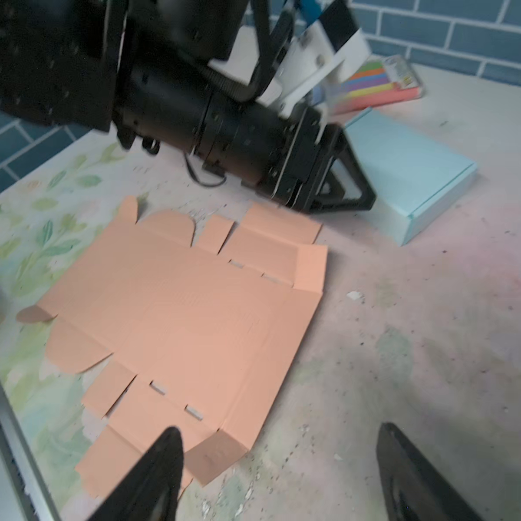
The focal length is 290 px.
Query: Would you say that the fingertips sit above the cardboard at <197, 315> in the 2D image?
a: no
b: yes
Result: a
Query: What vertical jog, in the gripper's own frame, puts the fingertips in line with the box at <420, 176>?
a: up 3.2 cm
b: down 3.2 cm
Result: a
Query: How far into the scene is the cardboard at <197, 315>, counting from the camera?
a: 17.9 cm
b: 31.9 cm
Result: b
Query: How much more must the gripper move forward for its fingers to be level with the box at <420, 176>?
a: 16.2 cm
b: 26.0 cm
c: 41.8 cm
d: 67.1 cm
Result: b
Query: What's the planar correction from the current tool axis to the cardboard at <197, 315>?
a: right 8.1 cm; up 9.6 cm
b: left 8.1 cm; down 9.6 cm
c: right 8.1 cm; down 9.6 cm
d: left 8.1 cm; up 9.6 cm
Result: b
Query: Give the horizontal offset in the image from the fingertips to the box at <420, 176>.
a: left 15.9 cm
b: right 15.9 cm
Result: b
